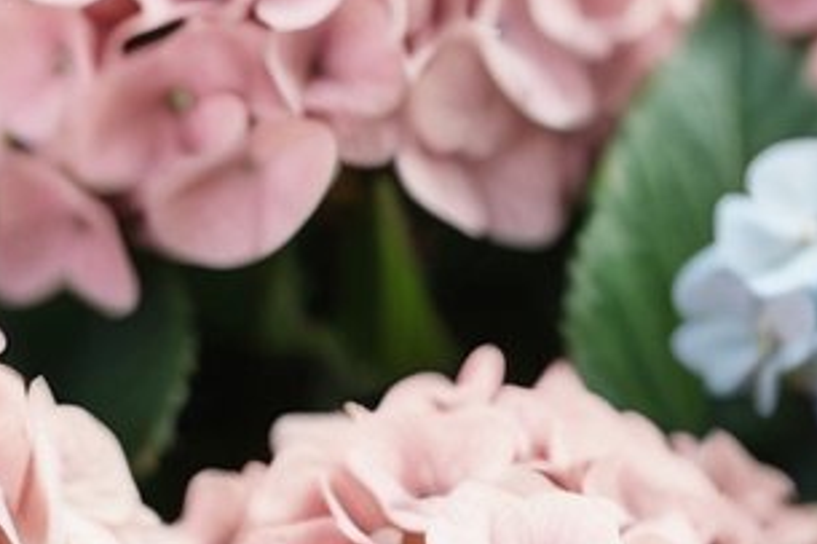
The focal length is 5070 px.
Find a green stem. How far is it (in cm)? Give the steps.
Location: (400, 290)
Edge pixels: (376, 172), (416, 373)
Apparent size = √((416 - 376)² + (373 - 172)²) = 205 px
Real size ≈ 3.6 cm
Distance from the camera = focal length × real size / apparent size = 5070 × 3.6 / 205 = 89.0 cm
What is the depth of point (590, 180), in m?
0.91
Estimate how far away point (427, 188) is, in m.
0.86
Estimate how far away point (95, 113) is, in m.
0.86
